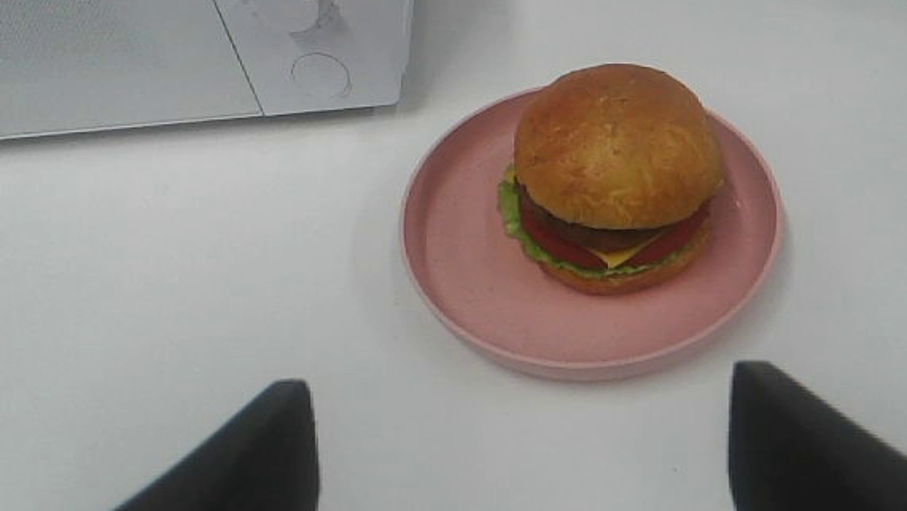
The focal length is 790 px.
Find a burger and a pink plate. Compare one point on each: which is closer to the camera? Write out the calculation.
Burger: at (610, 183), depth ≈ 36.9 cm
Pink plate: at (525, 319), depth ≈ 42.0 cm
Depths: 36.9 < 42.0
Answer: burger
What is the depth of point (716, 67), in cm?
55.5
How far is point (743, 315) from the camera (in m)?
0.42
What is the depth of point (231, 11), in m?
0.47
